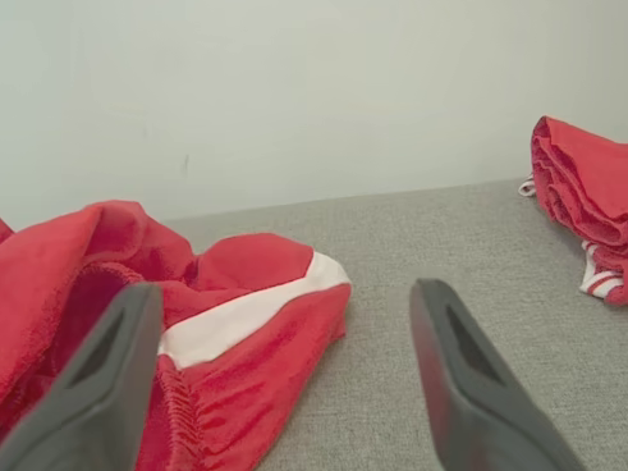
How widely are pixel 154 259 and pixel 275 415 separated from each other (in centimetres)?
10.3

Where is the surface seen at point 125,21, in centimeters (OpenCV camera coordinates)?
(-16.8, -19.3, 57.3)

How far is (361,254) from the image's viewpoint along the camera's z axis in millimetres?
374

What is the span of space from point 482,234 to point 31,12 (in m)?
0.453

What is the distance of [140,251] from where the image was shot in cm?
28.7

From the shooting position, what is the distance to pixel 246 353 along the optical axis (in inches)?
10.16

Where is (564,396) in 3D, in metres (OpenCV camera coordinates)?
(0.102, 0.065, 0.247)

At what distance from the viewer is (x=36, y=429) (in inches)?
3.01

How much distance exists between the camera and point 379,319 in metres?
0.308

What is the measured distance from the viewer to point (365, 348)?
0.287m

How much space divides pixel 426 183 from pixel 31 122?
392mm

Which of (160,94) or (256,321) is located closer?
(256,321)

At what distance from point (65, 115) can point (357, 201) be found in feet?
1.043

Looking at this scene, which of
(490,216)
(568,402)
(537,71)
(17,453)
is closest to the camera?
(17,453)

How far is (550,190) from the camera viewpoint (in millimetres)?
369

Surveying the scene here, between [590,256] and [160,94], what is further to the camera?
[160,94]

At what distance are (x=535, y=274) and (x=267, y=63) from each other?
13.83 inches

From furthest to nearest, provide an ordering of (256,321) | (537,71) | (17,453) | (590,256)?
(537,71)
(590,256)
(256,321)
(17,453)

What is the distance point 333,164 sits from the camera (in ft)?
2.041

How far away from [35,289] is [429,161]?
0.460m

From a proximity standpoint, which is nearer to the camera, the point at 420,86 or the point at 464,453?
the point at 464,453

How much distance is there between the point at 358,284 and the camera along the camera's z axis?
1.120 ft

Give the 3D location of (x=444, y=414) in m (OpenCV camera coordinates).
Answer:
(0.019, 0.026, 0.087)
